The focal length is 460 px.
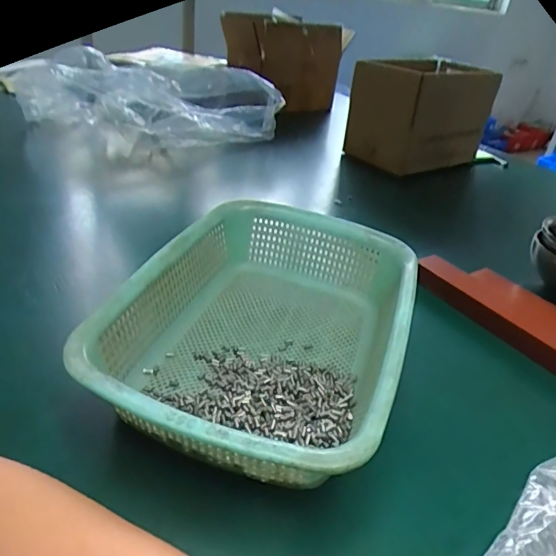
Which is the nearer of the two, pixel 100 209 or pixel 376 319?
pixel 376 319

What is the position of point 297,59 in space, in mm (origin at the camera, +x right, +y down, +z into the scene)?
(48, -550, 1148)

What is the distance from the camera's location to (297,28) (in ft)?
3.736

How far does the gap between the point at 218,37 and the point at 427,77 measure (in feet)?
3.322

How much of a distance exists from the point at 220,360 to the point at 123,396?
145mm

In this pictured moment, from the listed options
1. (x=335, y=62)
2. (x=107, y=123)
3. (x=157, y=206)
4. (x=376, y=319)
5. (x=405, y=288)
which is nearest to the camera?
(x=405, y=288)

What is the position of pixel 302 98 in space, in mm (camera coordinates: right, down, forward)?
(66, -479, 1217)

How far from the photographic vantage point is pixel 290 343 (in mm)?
446

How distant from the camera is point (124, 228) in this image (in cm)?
117.0

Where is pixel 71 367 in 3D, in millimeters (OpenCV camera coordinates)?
(-131, 56, 288)

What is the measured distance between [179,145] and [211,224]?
52.3 centimetres

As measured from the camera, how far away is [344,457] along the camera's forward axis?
0.257 metres

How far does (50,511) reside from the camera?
219 millimetres

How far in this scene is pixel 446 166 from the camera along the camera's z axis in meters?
0.956

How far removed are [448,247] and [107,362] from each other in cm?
92.4

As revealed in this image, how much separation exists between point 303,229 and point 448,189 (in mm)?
606

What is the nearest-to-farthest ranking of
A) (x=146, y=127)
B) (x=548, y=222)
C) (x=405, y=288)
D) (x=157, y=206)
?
1. (x=405, y=288)
2. (x=548, y=222)
3. (x=146, y=127)
4. (x=157, y=206)

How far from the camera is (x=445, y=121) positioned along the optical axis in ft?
2.916

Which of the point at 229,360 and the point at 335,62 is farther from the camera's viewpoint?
the point at 335,62

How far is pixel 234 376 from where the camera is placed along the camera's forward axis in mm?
388

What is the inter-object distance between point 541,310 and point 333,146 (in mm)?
838

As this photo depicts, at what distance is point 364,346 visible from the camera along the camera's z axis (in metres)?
0.437

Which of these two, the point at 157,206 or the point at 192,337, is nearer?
the point at 192,337
